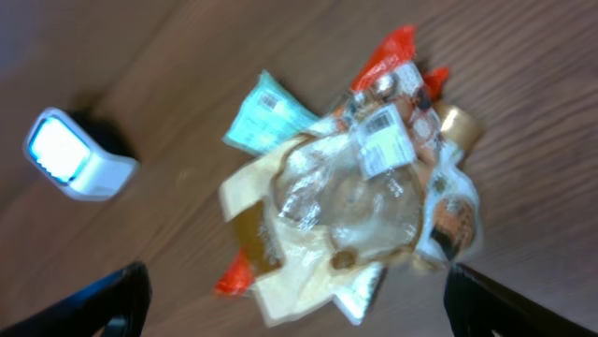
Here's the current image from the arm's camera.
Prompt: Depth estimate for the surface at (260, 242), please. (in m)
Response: around 0.296 m

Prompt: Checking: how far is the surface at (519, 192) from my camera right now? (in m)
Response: around 0.260 m

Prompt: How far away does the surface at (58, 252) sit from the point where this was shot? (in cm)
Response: around 56.8 cm

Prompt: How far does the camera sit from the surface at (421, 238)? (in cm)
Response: around 22.0 cm

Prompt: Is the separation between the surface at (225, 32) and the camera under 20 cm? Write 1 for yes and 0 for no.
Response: 0

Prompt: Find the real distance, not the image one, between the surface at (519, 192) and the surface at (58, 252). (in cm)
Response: around 72.7 cm

